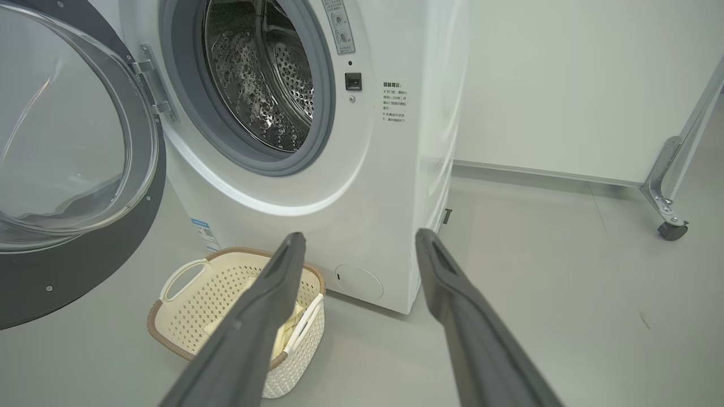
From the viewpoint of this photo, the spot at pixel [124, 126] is 47.2 cm away.
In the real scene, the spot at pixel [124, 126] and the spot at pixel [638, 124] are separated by 124.1 cm, point to point.
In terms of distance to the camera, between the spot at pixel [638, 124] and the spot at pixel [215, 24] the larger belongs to the spot at pixel [638, 124].
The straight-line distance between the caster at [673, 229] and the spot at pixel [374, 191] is 87.4 cm.
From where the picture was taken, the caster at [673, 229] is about 71.5 cm away.
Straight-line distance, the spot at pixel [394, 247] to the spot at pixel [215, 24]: 51.6 cm.
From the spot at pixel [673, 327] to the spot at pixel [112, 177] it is 109.4 cm.
